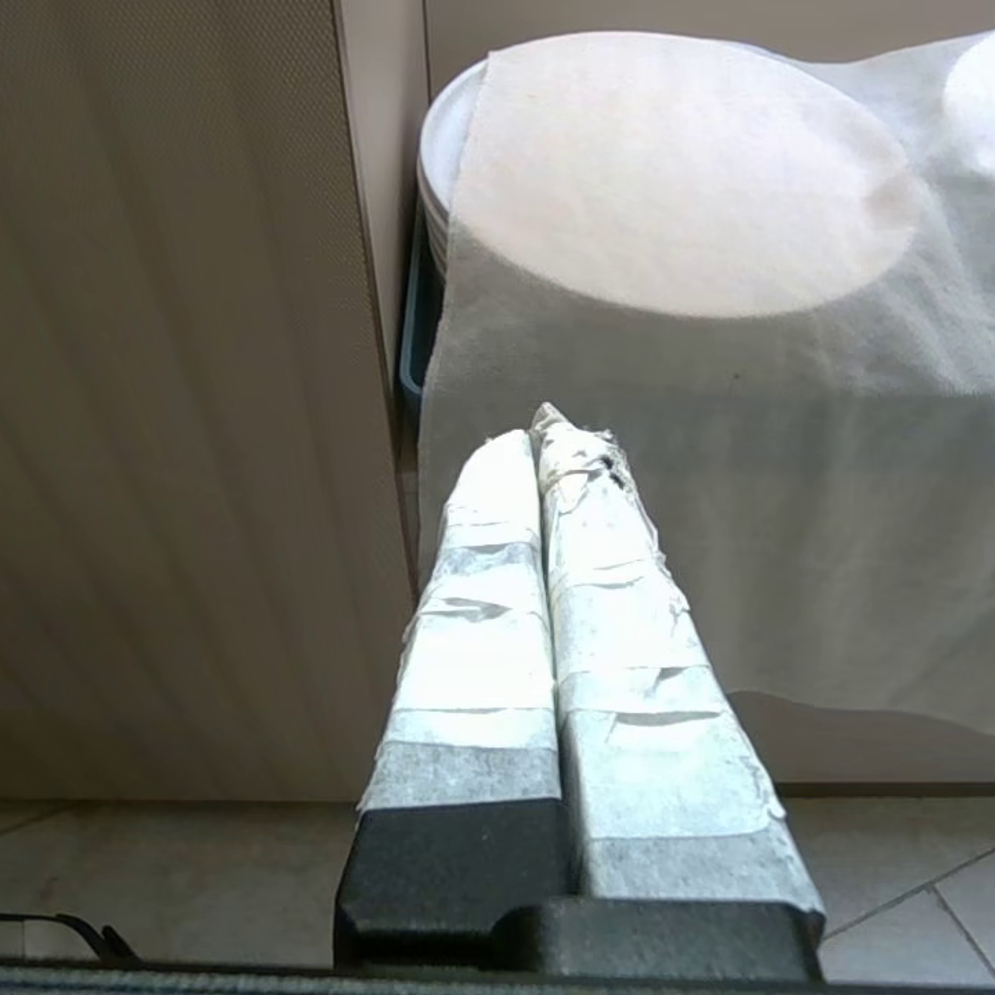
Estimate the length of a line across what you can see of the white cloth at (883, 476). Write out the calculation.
Real span ≈ 38.5 cm
Edges: (883, 57), (883, 708)
Span in pixels = 708 - 57 = 651 px
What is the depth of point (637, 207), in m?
0.392
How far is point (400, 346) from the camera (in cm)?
37.7
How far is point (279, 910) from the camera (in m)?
0.677
